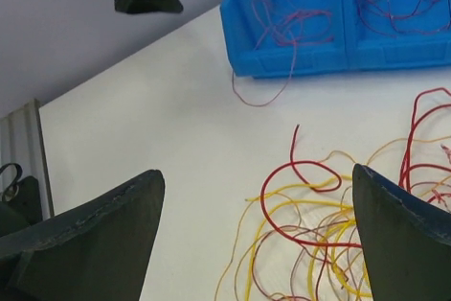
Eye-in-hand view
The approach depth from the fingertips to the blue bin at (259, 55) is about 0.30 m.
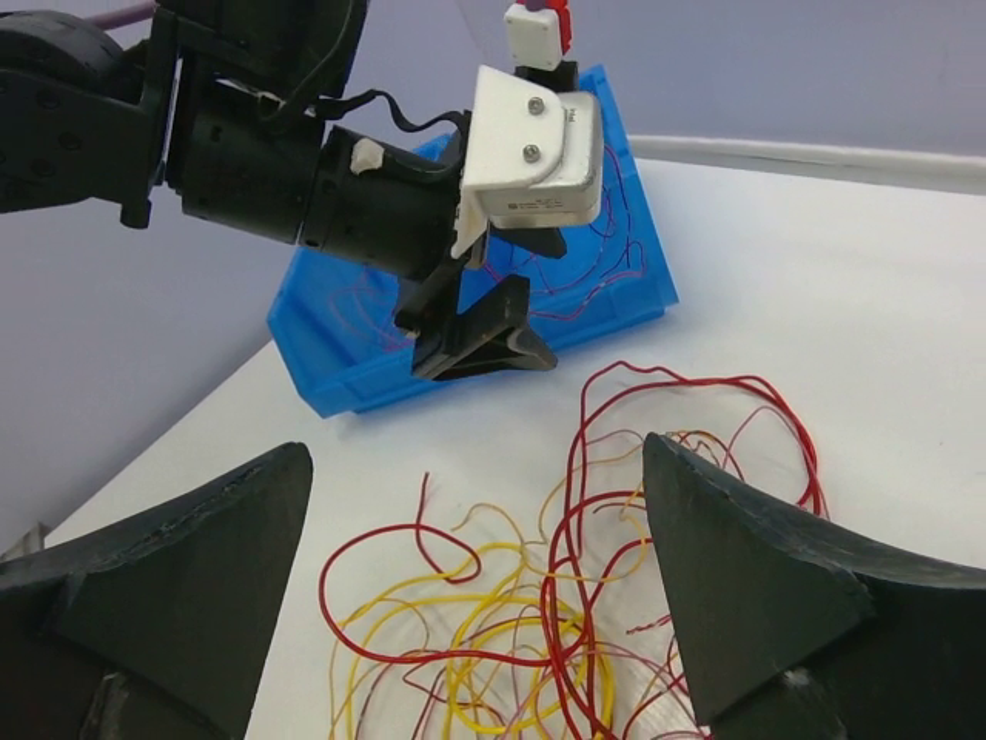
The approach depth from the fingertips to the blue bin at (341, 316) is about 0.32 m.
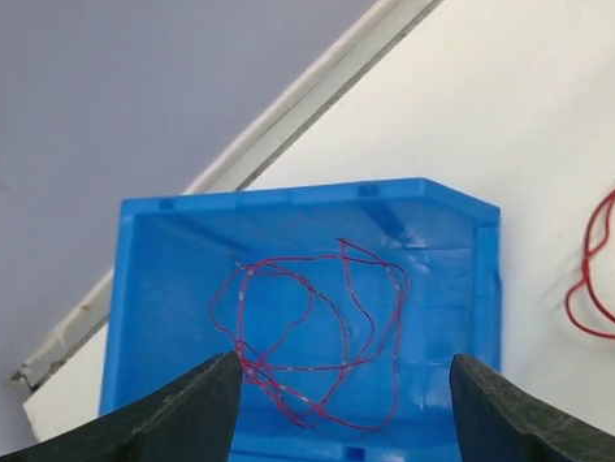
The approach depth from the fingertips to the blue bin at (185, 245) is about 0.19 m.
